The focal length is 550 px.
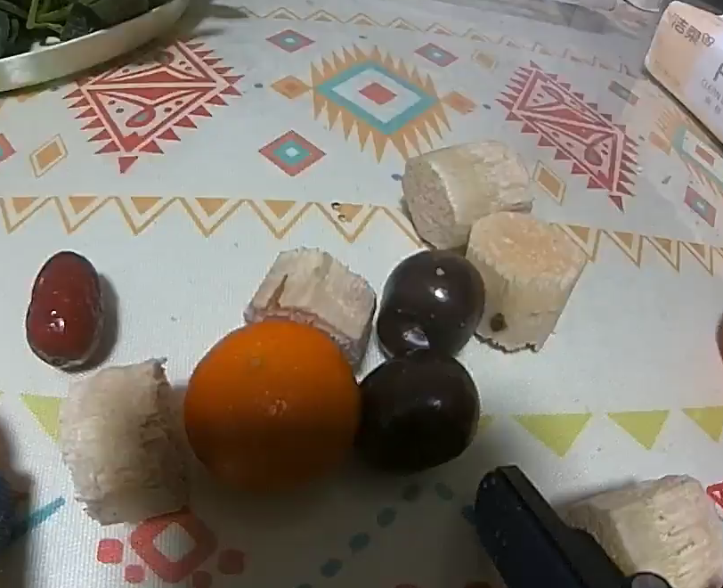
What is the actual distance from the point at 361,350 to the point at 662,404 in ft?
0.317

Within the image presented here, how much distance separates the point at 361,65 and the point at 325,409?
179mm

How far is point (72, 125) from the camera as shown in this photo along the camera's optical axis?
0.177 m

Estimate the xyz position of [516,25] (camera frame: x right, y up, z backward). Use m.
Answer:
(0.102, 0.161, -0.298)

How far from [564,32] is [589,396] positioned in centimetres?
26.6

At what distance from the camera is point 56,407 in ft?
0.368

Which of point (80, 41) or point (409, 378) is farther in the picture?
point (80, 41)

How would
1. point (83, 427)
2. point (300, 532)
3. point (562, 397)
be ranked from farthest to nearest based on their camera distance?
1. point (562, 397)
2. point (300, 532)
3. point (83, 427)

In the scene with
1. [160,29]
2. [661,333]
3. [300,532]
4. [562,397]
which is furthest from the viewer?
[160,29]

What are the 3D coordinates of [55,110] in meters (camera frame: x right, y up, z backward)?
(-0.116, 0.074, -0.181)

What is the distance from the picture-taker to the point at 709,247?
197 millimetres

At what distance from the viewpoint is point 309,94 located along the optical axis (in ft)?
0.678

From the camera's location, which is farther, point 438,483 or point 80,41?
point 80,41

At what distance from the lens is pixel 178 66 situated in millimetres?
210

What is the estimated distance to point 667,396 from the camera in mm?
146

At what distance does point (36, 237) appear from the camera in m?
0.142

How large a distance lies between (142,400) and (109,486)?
16 millimetres

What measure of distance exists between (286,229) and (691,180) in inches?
7.84

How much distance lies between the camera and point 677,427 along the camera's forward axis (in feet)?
0.460

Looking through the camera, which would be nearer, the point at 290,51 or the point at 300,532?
the point at 300,532

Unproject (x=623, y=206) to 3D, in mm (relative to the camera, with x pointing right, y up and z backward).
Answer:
(106, 34, -199)

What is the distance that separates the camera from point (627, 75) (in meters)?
0.287

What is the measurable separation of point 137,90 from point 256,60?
5.4cm
